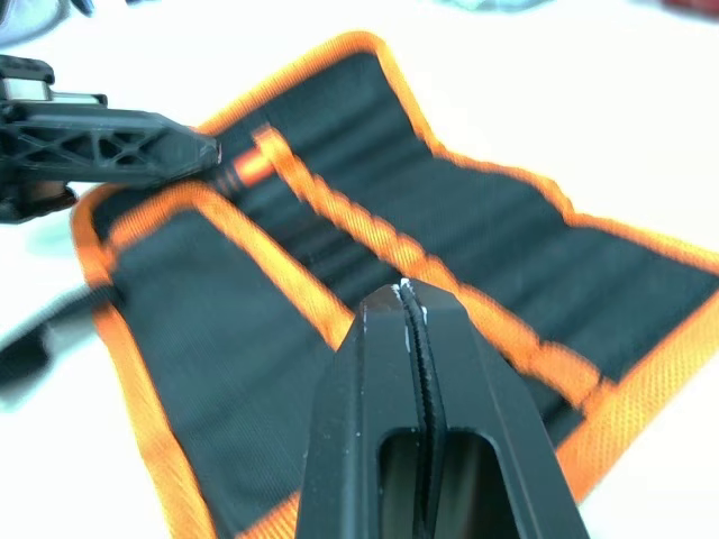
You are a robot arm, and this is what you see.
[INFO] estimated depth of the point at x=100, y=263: 18 centimeters.
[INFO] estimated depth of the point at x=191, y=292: 16 centimeters.
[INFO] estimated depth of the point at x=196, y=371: 14 centimeters.
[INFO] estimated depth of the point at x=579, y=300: 13 centimeters.
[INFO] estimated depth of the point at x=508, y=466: 5 centimeters.
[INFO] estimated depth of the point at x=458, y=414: 6 centimeters.
